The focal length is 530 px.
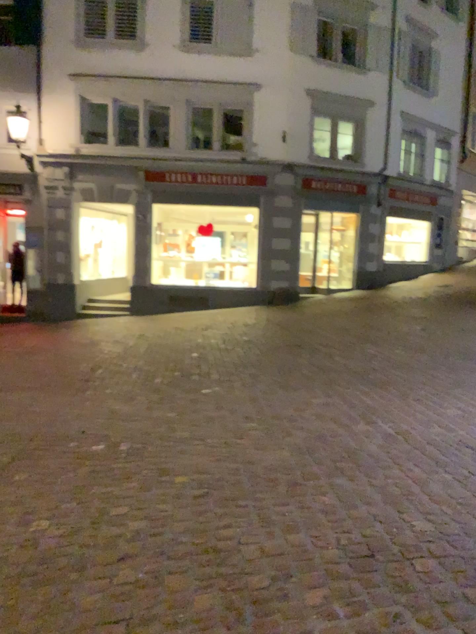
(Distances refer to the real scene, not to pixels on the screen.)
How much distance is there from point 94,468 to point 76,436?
73 cm

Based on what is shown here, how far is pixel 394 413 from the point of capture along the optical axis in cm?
390

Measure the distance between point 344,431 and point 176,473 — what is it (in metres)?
1.21

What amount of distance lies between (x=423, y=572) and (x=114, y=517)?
146cm

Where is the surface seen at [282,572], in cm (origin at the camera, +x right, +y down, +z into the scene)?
(18, 102, 206)

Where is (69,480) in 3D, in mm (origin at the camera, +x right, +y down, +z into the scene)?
(-999, 1017, 3164)

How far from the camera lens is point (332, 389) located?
185 inches

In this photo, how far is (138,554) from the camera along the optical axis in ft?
7.48

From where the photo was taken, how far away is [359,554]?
83.9 inches

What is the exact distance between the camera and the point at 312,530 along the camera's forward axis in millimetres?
2352

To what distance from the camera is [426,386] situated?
4512 mm

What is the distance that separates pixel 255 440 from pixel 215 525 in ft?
3.77

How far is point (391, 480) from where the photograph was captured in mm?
2797

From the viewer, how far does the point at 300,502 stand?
2.63 meters

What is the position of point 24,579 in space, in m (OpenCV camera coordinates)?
(-0.87, 1.11, 2.18)

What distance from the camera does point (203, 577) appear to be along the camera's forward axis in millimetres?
2080
